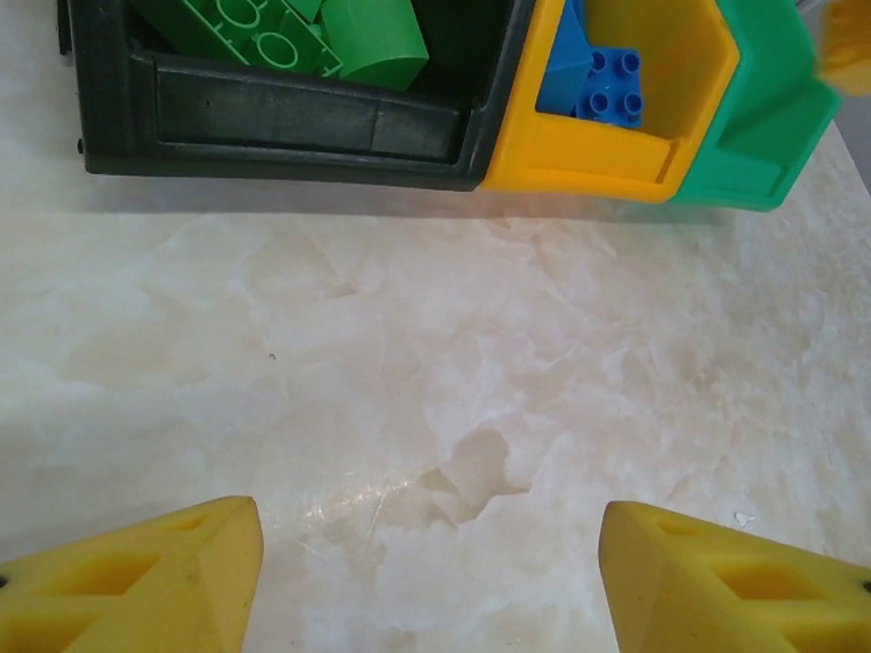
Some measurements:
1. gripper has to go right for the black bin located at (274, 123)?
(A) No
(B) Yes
(A) No
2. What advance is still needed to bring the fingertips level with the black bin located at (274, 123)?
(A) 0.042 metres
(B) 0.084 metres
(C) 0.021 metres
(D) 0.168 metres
(B) 0.084 metres
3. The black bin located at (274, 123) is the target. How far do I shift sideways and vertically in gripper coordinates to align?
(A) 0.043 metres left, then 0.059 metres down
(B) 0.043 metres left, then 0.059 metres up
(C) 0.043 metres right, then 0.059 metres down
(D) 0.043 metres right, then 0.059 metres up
(B) 0.043 metres left, then 0.059 metres up
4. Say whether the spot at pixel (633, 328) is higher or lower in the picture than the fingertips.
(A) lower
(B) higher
(B) higher
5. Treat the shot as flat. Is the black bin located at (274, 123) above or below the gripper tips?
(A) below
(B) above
(B) above
